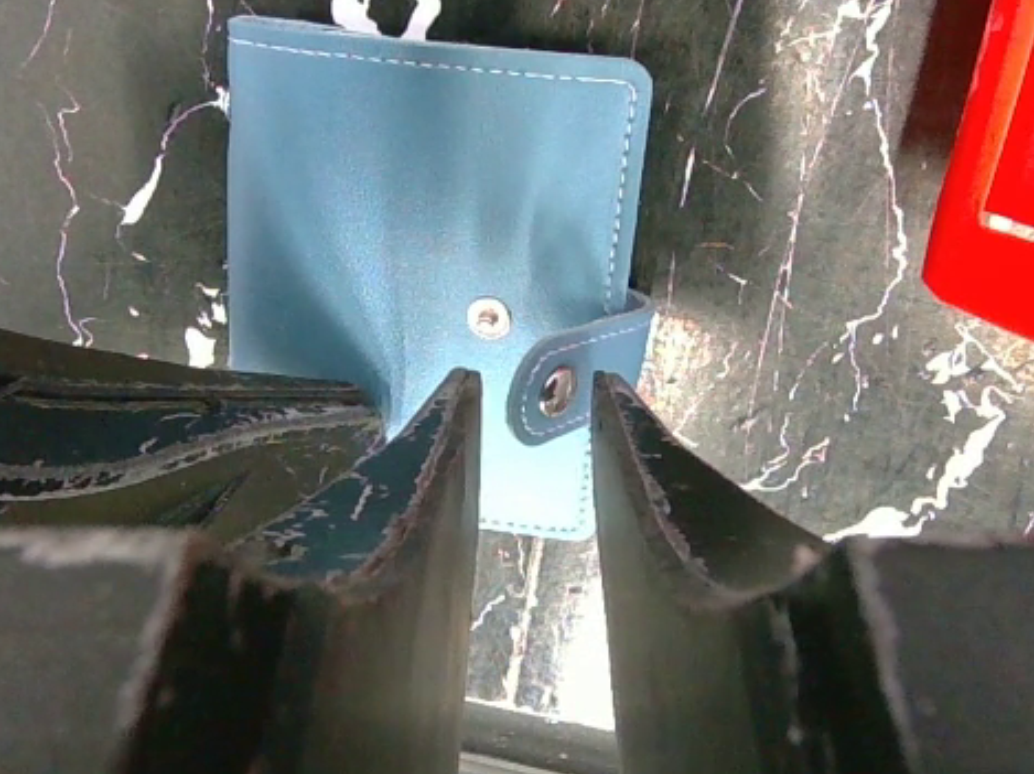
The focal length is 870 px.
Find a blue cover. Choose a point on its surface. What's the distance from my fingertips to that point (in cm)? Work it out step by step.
Where the fingertips would meet: at (538, 400), depth ~ 14.9 cm
Blue cover: at (415, 179), depth ~ 16.0 cm
Ahead = object depth - fingertip depth = 16.0 - 14.9 = 1.1 cm
Right of the fingertips ~ -2.3 cm
Down from the fingertips ~ -3.9 cm
Distance = sqrt(ahead**2 + right**2 + down**2) = sqrt(1.1**2 + (-2.3)**2 + (-3.9)**2) = 4.7 cm
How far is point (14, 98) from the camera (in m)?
0.184
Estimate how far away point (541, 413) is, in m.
0.158
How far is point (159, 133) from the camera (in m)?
0.182
